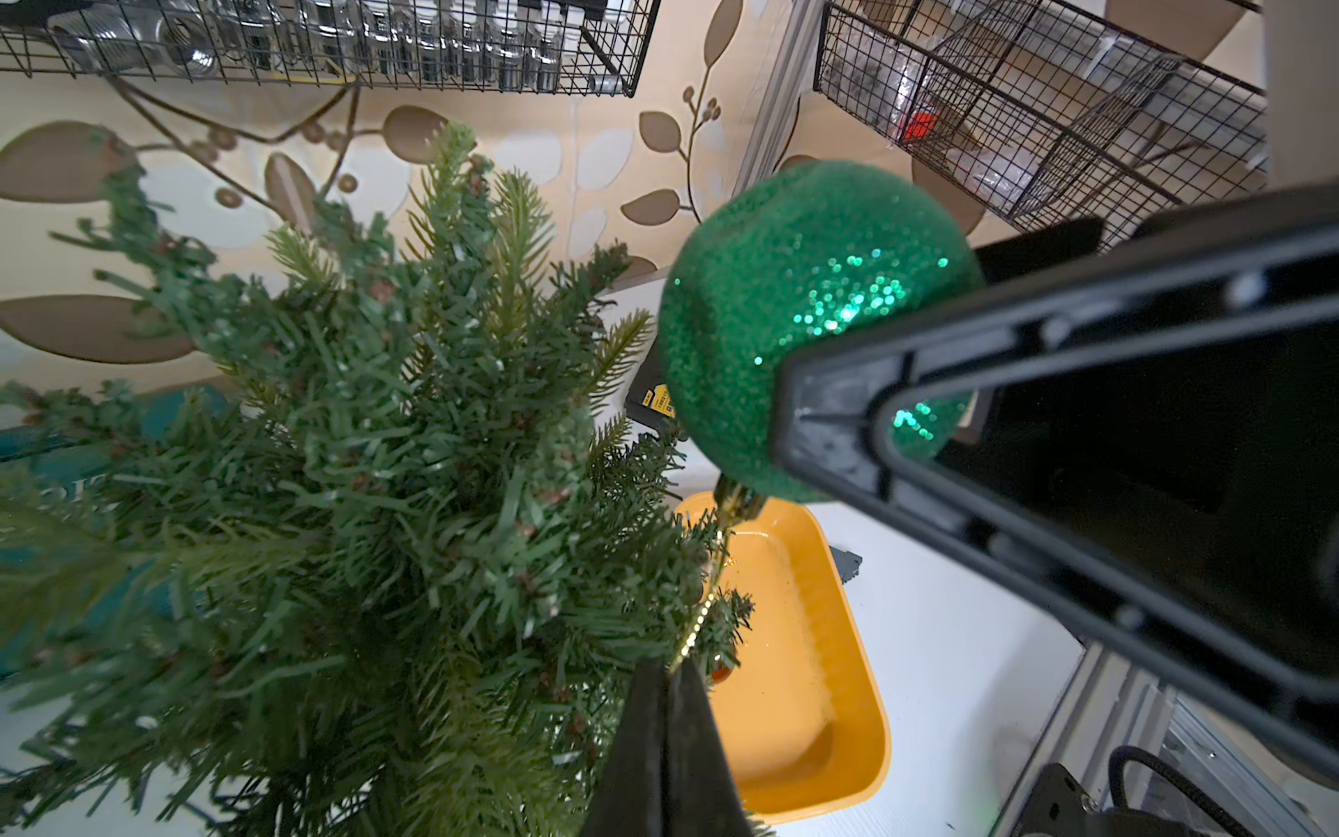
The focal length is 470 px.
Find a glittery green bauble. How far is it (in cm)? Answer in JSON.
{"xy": [834, 248], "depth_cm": 6.4}
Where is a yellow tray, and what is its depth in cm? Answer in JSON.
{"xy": [797, 707], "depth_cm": 42.7}
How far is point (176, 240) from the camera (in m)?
0.089
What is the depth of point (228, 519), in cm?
12.1
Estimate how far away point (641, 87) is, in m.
0.544
